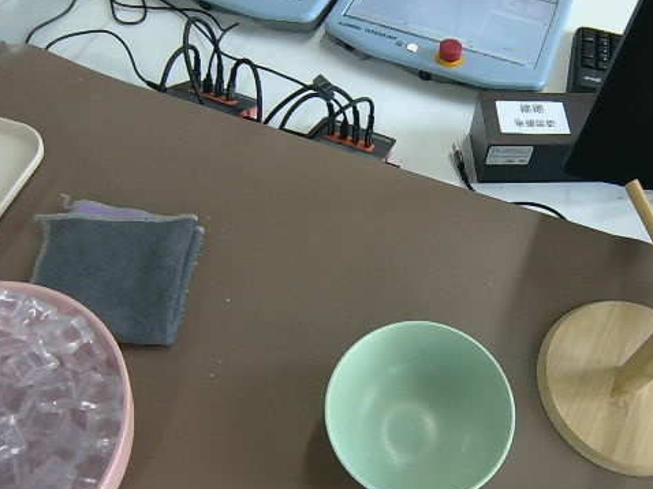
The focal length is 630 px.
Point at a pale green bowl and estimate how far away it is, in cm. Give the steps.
Location: (420, 410)
Endpoints: (325, 413), (514, 413)
Span in the image = 514 - 325 = 189 px
True span ≈ 13.3 cm
Distance from the camera = focal length · true span / span in the image = 630 · 13.3 / 189 = 44.3 cm
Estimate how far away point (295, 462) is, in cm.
47.4
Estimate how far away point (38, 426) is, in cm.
41.7
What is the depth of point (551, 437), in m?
0.50
